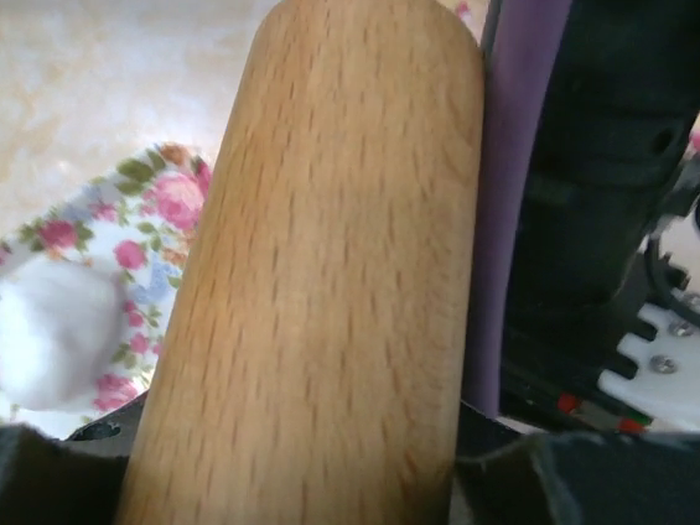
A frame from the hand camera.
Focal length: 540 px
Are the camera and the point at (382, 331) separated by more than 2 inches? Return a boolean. True
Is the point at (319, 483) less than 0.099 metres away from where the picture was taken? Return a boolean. True
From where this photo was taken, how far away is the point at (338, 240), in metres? 0.075 metres.
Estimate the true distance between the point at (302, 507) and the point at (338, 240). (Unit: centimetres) 3.4 centimetres.
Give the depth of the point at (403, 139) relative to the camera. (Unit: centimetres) 8.5 centimetres.
